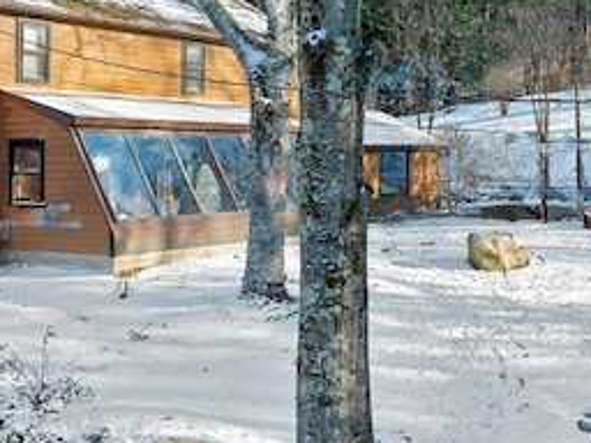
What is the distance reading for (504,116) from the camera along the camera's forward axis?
99.6 ft

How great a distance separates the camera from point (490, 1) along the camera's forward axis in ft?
97.9

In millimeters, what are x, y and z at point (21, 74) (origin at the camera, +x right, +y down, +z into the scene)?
(-4366, -2384, 14982)

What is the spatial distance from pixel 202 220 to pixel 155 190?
3.01 feet

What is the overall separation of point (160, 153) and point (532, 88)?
1354 centimetres

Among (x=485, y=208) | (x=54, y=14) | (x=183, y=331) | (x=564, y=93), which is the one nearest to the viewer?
(x=183, y=331)

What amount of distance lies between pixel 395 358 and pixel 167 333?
2151 mm

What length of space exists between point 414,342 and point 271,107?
3.08 metres

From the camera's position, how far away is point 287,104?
9693 millimetres

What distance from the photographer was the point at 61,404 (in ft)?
22.4

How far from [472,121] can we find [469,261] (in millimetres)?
20149

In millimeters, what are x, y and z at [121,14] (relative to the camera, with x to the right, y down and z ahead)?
(-3095, -3727, 16423)

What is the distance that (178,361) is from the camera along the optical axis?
745 centimetres

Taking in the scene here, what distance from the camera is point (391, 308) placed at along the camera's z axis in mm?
8975

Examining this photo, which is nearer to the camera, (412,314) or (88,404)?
(88,404)

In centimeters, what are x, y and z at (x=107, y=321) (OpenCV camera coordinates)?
(-177, 95, 889)

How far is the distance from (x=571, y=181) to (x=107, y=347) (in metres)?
19.8

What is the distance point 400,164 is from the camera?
21665mm

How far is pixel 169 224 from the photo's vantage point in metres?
14.1

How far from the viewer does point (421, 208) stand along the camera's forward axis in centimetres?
2193

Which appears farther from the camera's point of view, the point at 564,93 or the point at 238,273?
the point at 564,93

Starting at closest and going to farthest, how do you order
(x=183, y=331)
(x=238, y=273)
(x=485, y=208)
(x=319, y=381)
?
(x=319, y=381), (x=183, y=331), (x=238, y=273), (x=485, y=208)

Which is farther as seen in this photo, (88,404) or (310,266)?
(88,404)
